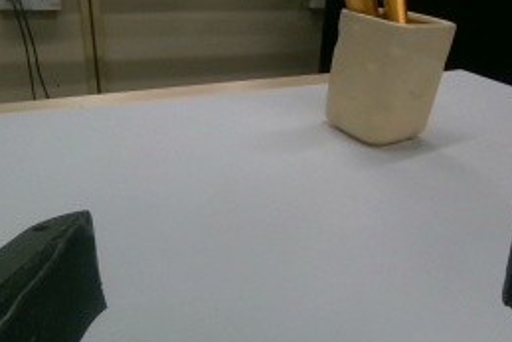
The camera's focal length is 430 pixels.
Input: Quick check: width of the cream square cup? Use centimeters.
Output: 9.5 centimetres.
